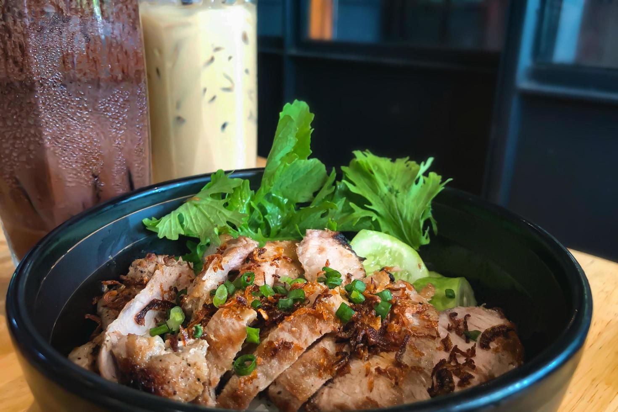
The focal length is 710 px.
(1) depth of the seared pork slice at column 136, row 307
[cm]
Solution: 18.8 centimetres
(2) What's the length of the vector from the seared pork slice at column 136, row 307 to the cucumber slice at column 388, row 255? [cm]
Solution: 8.1 centimetres
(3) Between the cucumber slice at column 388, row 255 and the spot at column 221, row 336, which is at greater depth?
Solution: The cucumber slice at column 388, row 255
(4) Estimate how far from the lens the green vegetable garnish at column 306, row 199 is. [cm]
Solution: 23.7 centimetres
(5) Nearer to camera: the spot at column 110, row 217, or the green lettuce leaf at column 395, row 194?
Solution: The spot at column 110, row 217
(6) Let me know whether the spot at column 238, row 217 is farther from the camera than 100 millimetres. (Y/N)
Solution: Y
